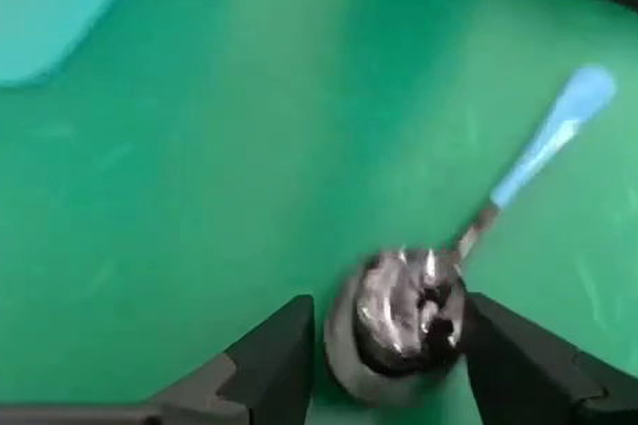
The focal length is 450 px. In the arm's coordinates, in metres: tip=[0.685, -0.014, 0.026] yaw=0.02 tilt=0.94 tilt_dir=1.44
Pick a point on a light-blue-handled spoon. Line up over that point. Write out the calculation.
Light-blue-handled spoon: pixel (522, 175)
Going straight down, the gripper lands at: (383, 315)
Gap right in the picture ≈ 0.051 m
Gap up in the picture ≈ 0.055 m
Picture right, in the arm's axes = (cos(yaw), sin(yaw)) = (cos(0.02), sin(0.02)) = (1.000, 0.020)
Picture up, in the arm's axes = (-sin(yaw), cos(yaw)) = (-0.020, 1.000)
Move = gap right × picture right + gap up × picture up = 0.051 × (1.000, 0.020) + 0.055 × (-0.020, 1.000) = (0.050, 0.056) m
New position = tip + move = (0.685, -0.014) + (0.050, 0.056) = (0.735, 0.042) m
Distance to move = √(0.050² + 0.056²) = 0.075 m
Lined up before moving (within 0.02 m)? 0.075 ≥ 0.02, so no
